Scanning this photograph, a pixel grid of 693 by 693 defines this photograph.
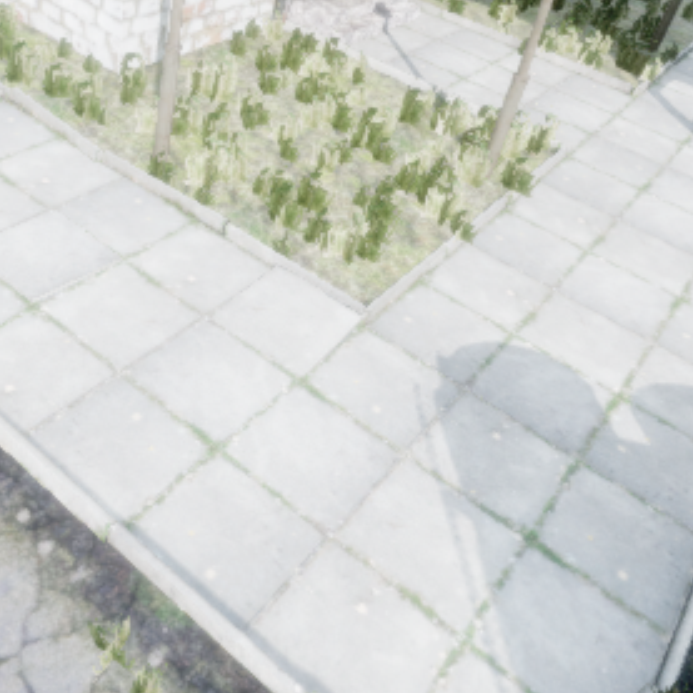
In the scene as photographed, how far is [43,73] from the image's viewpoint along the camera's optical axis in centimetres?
918

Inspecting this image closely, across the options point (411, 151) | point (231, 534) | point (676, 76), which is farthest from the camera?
point (676, 76)

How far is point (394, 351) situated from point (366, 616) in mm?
2495

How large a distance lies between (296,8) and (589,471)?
8.57 metres

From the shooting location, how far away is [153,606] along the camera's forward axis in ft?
15.7

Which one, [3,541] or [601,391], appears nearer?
[3,541]

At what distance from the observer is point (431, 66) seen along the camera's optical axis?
1205cm

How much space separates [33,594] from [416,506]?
264 centimetres

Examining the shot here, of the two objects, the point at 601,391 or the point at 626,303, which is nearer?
the point at 601,391

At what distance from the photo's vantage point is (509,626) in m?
5.39

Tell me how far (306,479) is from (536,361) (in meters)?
2.66

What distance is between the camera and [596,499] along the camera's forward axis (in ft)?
21.0

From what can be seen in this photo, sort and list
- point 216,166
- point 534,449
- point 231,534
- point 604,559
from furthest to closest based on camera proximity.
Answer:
point 216,166 → point 534,449 → point 604,559 → point 231,534

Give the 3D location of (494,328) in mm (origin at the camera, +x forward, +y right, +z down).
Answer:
(7611, 1300, -194)

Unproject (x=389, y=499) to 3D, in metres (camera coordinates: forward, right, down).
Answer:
(5.85, 0.26, 1.05)

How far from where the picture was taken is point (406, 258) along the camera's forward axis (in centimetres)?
811

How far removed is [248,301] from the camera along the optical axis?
6.95 meters

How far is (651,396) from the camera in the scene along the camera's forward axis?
24.4ft

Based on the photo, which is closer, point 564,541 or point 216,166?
point 564,541

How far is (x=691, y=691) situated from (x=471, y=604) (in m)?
1.24

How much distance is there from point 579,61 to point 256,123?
666cm

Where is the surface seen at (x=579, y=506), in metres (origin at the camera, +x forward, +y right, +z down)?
(6.28, 1.64, 1.13)

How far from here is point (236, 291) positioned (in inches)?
279
